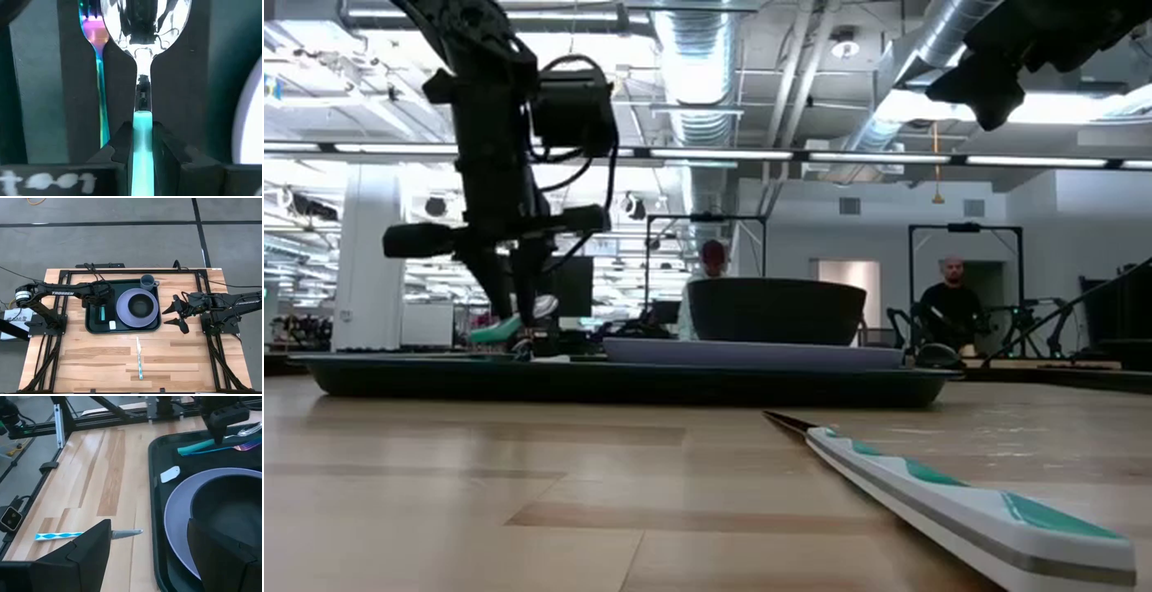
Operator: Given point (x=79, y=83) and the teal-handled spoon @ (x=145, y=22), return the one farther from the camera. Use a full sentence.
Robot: When point (x=79, y=83) and the teal-handled spoon @ (x=145, y=22) are compared by camera distance, the farther is point (x=79, y=83).
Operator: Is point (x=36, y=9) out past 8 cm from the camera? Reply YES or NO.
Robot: YES
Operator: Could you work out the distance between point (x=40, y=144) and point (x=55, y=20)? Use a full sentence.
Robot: Point (x=40, y=144) and point (x=55, y=20) sit about 10.2 cm from each other.
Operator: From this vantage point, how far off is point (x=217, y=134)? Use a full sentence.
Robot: Looking through the camera, point (x=217, y=134) is about 17.5 cm away.
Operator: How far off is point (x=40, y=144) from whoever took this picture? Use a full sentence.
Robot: In camera coordinates, point (x=40, y=144) has a depth of 14.7 cm.
